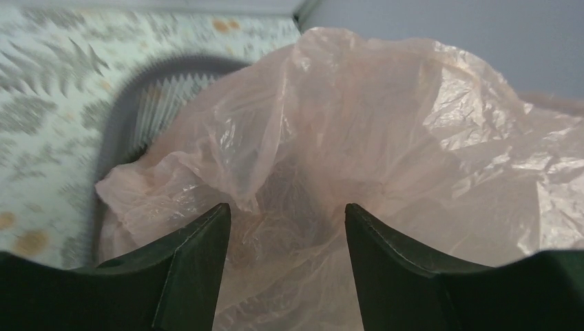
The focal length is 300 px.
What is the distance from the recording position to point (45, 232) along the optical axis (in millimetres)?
354

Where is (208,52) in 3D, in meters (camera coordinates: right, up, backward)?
(-0.178, 0.243, -0.615)

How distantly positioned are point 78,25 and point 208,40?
228 millimetres

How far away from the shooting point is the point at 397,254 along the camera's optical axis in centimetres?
8.2

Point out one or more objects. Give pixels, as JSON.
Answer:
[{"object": "crinkled bag", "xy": [386, 124]}]

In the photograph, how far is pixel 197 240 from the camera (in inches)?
3.83

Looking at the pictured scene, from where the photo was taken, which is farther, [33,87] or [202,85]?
[202,85]

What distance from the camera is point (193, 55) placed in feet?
1.93

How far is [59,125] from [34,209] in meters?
0.12

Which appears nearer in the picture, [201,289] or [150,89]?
[201,289]

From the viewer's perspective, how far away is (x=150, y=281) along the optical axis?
0.07m

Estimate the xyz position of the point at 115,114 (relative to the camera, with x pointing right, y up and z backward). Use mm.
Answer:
(-277, 84, -457)

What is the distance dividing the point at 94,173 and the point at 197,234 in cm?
39.5

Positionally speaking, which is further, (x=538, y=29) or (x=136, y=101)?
(x=538, y=29)

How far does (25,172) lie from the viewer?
1.206 ft

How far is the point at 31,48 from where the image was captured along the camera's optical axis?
0.43 meters

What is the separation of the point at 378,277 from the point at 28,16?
0.61 meters

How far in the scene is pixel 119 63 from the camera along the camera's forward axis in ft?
1.62
